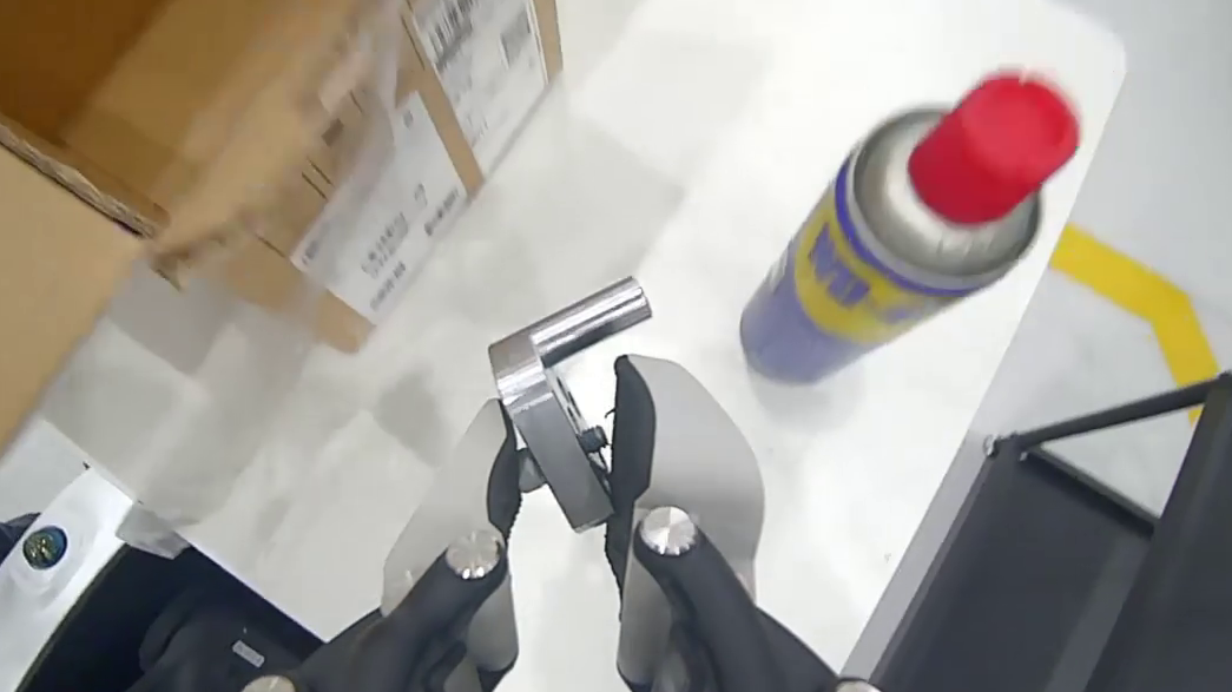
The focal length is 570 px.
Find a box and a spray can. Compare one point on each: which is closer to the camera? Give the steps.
Box: pixel (129, 33), depth ≈ 38.9 cm
Spray can: pixel (926, 215), depth ≈ 16.1 cm
Depths: 16.1 < 38.9
Closer to the camera: spray can
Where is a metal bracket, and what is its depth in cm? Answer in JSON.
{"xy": [564, 448], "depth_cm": 11.3}
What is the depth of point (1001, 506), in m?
0.761
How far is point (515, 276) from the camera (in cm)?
35.0
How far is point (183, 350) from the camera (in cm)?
36.3
